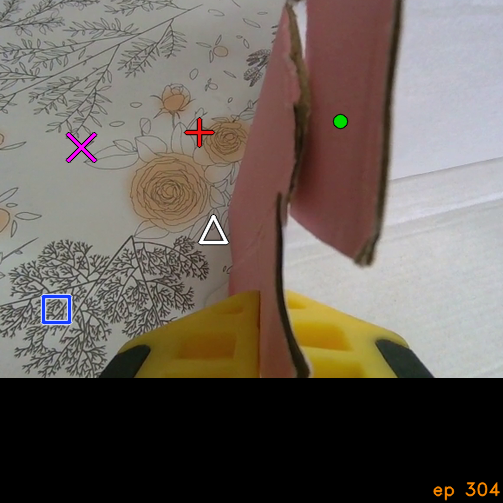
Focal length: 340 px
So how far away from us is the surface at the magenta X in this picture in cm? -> 17.2
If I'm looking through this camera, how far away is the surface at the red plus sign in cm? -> 18.7
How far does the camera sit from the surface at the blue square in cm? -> 14.3
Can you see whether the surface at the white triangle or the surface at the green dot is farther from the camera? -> surface at the white triangle
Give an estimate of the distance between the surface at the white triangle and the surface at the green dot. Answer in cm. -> 11.9
